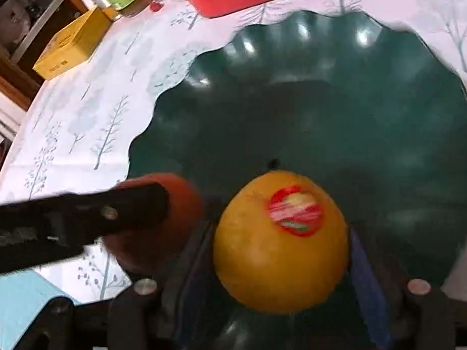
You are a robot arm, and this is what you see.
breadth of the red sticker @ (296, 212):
18mm
